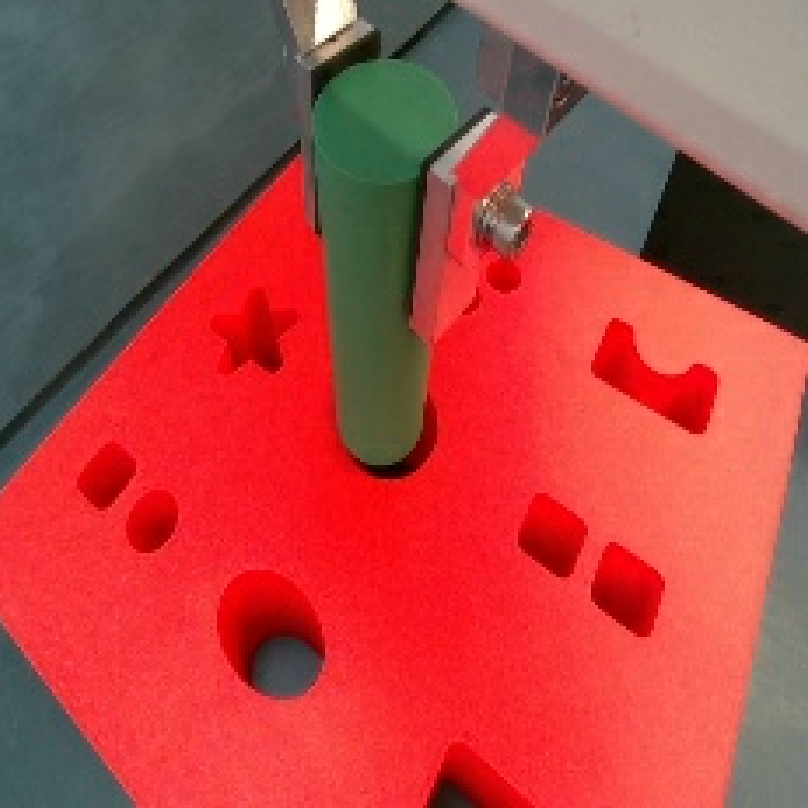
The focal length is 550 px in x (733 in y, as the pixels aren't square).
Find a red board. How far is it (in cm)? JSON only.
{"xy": [162, 407], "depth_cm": 21.3}
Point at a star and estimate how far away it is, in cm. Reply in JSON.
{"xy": [257, 337], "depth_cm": 24.9}
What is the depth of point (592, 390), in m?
0.20
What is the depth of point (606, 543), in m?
0.18
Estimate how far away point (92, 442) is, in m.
0.21
